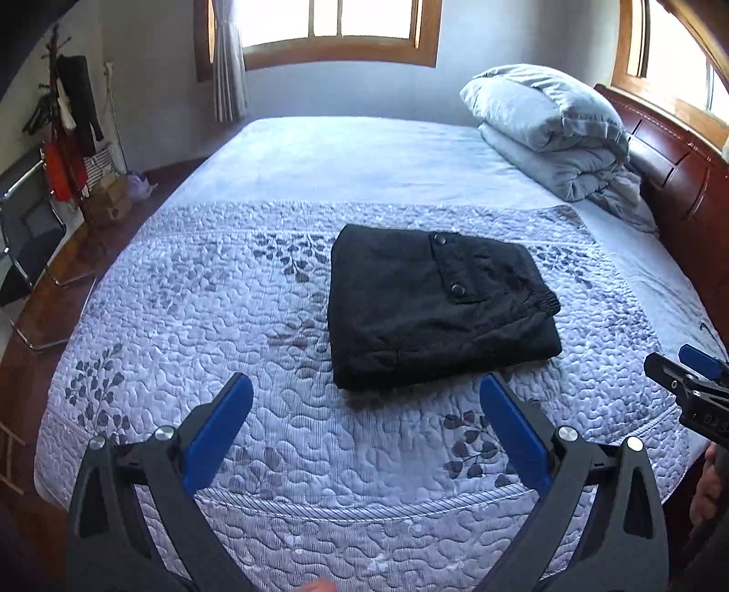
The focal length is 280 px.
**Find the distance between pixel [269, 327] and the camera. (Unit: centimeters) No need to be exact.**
Roughly 39 centimeters.

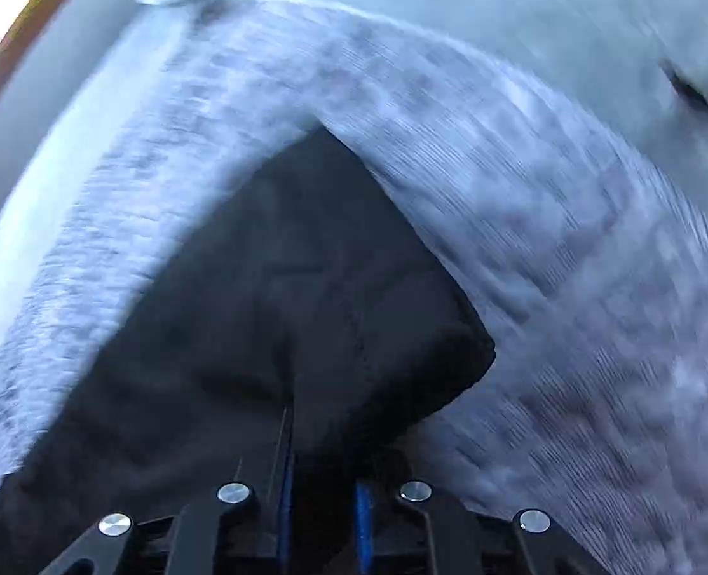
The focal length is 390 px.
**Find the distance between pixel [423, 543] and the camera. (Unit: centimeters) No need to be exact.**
Roughly 6 centimeters.

